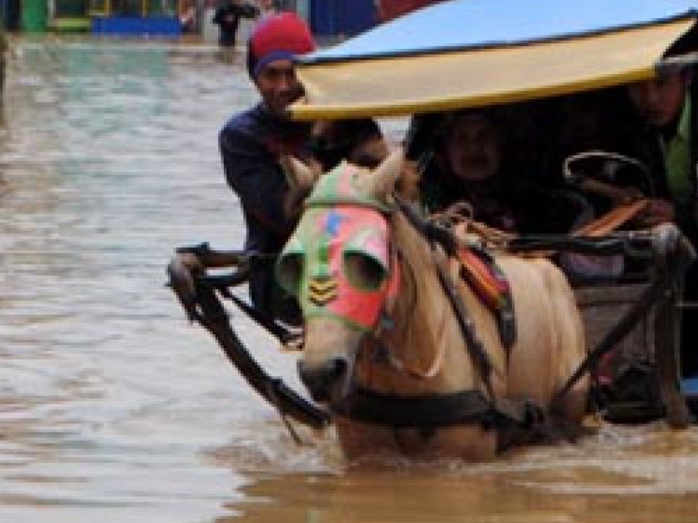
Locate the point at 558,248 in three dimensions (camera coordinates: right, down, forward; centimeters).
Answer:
(61, -4, 861)

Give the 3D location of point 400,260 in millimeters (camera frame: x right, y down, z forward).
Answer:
(133, -2, 7601)

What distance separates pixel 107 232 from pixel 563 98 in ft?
23.3

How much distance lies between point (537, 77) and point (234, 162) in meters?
0.97

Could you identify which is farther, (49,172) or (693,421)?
(49,172)

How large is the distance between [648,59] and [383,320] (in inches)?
63.3

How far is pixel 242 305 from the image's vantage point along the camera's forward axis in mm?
9071

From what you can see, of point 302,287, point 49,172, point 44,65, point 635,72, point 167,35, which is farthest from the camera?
point 167,35

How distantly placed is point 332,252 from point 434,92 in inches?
65.3

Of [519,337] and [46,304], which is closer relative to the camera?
[519,337]

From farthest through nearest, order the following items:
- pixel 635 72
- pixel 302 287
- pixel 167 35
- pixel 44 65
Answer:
1. pixel 167 35
2. pixel 44 65
3. pixel 635 72
4. pixel 302 287

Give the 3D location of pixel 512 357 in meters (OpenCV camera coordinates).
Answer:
(0.46, 0.27, 8.26)

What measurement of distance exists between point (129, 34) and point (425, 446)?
5993 cm

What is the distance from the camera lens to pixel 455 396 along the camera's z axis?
7.93m

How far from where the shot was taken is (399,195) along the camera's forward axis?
7753 mm

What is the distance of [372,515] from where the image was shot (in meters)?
7.65

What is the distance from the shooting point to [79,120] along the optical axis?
2794 cm

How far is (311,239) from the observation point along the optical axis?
7274 millimetres

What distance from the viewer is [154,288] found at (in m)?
13.5

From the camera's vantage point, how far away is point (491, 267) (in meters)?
8.22

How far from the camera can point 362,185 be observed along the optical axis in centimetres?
742

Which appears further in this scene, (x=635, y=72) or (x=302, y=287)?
(x=635, y=72)

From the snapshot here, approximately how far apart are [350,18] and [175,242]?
174 ft
